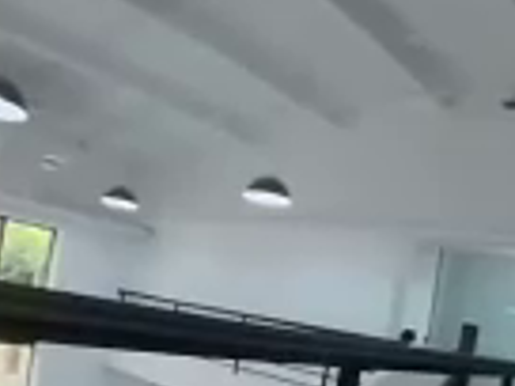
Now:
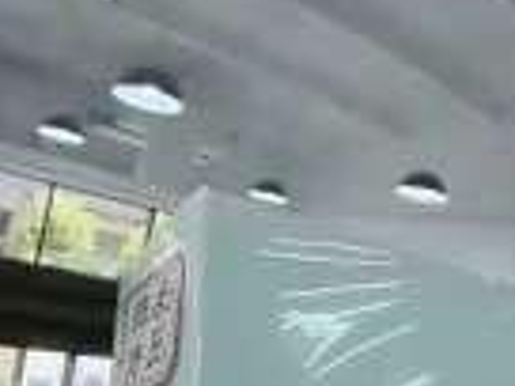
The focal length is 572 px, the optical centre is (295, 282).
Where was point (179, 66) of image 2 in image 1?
[25, 74]
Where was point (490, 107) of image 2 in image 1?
[332, 115]
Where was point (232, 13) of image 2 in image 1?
[80, 22]
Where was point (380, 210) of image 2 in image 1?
[228, 214]
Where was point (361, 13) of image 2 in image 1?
[206, 24]
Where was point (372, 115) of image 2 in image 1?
[220, 122]
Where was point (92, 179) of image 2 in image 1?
out of view
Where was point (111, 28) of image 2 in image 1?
out of view
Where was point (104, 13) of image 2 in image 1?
out of view
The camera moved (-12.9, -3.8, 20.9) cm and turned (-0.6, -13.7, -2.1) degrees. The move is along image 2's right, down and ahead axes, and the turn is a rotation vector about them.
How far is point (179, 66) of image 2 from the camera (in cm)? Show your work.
Same point in image 1: (25, 74)
Lens distortion: too large to triangulate
Depth by eye ≈ 657.6 cm
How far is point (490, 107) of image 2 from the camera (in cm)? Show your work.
Same point in image 1: (332, 115)
Lens distortion: too large to triangulate
Depth by eye ≈ 640.2 cm
